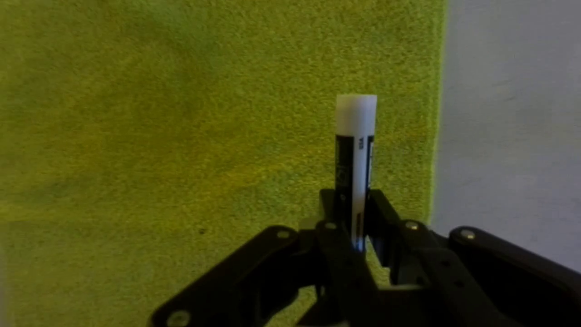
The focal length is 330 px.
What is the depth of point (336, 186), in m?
0.158
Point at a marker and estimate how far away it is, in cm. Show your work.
Position in the image: (356, 105)
Edge pixels: (335, 170), (370, 173)
Size in pixels = sqrt((370 - 335)^2 + (173 - 170)^2) = 35 px
Real size ≈ 1.6 cm
Depth = focal length * real size / size in pixels = 330 * 1.6 / 35 = 15.1 cm
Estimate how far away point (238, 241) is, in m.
0.233
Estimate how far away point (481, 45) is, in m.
0.197
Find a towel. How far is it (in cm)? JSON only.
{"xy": [168, 96], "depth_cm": 22.0}
